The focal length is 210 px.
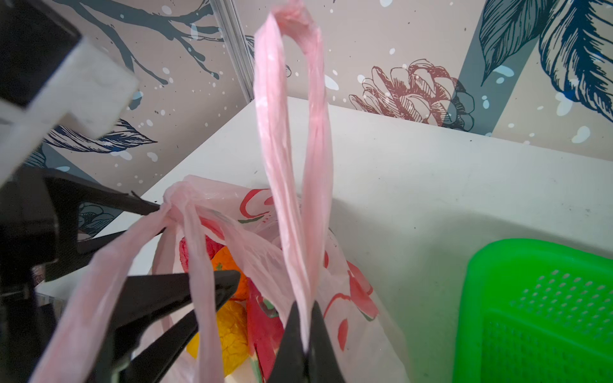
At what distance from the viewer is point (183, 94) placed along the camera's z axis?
54.9 cm

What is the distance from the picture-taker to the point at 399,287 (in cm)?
28.4

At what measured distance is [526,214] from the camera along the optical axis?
1.036 feet

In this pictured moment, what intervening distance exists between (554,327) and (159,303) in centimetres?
36.2

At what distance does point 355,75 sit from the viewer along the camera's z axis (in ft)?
1.656

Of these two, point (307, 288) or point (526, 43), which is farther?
point (526, 43)

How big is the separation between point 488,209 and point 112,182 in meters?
0.731

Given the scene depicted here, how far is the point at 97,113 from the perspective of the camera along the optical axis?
0.083 metres

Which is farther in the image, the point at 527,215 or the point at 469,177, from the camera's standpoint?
the point at 469,177

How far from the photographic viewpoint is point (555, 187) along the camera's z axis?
1.094 ft

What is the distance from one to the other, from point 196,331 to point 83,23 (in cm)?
54.5

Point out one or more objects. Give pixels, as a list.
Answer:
- orange citrus (229, 265)
- knot (174, 201)

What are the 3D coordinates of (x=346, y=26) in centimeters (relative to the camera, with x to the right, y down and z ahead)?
(8.6, -31.6, 44.7)

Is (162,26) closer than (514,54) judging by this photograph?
No

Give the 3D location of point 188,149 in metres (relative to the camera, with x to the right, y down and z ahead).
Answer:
(-0.330, -0.102, 0.607)

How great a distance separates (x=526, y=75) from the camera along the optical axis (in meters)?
0.352

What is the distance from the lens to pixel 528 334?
0.232 m

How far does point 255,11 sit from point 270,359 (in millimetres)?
657
